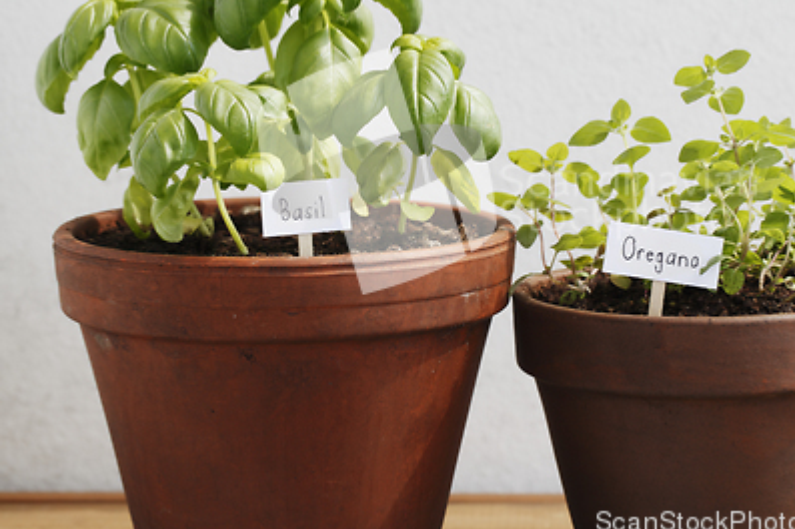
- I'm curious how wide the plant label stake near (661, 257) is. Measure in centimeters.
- 5.0 cm
